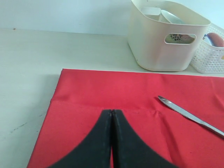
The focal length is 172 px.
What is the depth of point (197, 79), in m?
0.454
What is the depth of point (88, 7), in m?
0.609
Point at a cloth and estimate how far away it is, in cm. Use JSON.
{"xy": [104, 91], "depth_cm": 38.1}
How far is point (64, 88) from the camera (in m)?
0.377
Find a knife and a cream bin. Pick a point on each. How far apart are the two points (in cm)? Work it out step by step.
Knife: pixel (190, 116), depth ~ 34.9 cm
Cream bin: pixel (158, 46), depth ~ 44.0 cm
Gap across the image ~ 16.2 cm
Depth gap = 44.0 - 34.9 = 9.1 cm
Straight-line distance = sqrt(gap across the image**2 + depth gap**2) = sqrt(16.2**2 + 9.1**2) = 18.6 cm
